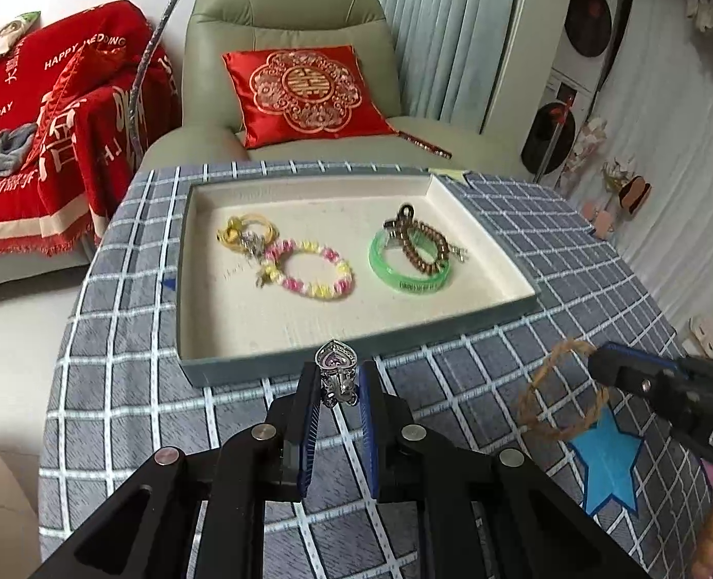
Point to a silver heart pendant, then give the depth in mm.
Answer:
(336, 373), 119 mm

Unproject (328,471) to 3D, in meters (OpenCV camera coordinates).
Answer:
(-0.015, 0.106, 0.162)

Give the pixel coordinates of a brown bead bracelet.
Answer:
(422, 247)

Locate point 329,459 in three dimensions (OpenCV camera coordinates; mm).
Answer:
(-15, 100, 167)

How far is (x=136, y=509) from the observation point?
4.7cm

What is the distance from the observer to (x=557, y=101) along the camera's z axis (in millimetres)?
1268

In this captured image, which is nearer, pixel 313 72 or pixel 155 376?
pixel 155 376

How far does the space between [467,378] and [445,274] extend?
9.5 centimetres

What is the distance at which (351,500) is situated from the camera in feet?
0.50

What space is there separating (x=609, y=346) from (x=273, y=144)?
768mm

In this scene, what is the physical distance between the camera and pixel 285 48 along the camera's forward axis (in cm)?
73.7

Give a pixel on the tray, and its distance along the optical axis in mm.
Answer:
(255, 368), 178 mm

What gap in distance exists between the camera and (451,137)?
839 mm

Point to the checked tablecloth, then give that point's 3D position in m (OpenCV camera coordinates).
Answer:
(141,401), at (-0.140, 0.074, 0.164)

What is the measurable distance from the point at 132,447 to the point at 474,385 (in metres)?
0.24

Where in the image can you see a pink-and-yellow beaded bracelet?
(317, 270)

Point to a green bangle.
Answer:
[407, 273]

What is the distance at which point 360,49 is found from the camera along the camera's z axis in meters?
0.88

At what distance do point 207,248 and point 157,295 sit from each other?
65 mm

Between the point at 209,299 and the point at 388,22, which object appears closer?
the point at 209,299

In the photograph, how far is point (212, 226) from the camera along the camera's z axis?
0.944 feet

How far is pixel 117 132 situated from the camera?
0.54 m

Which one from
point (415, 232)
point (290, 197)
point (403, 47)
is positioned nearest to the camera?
point (415, 232)
